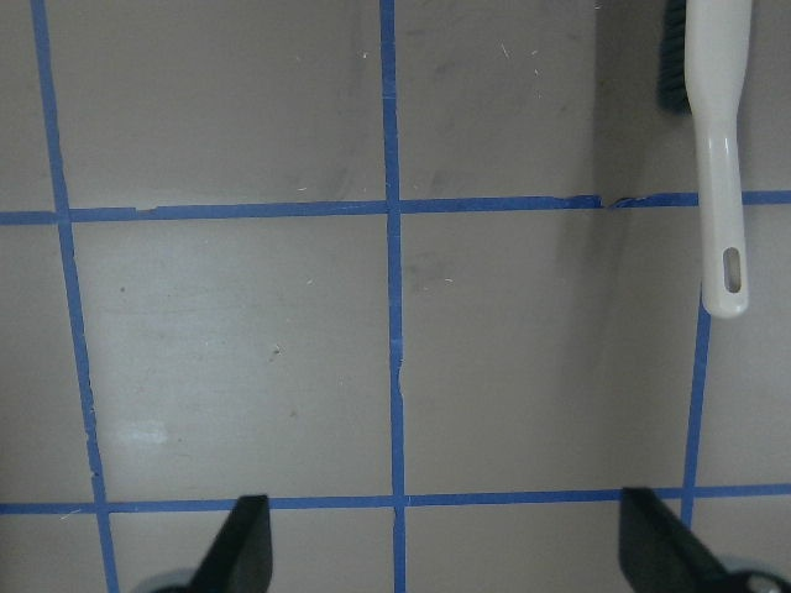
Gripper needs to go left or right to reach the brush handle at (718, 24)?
Right
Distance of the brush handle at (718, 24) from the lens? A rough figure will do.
About 35 cm
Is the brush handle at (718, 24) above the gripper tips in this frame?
Yes
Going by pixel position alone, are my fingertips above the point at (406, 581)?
Yes
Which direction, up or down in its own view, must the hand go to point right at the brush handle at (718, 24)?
Up
